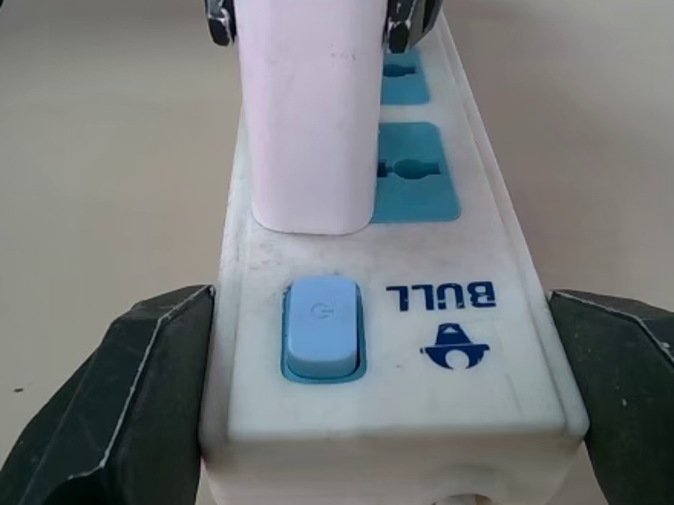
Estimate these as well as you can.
To get the power strip more centred, should the arm rotate the camera a bit left?
Answer:
no
After turning the printed photo 180 degrees, which side of the power strip is the blue switch on, right or left?
Answer:
right
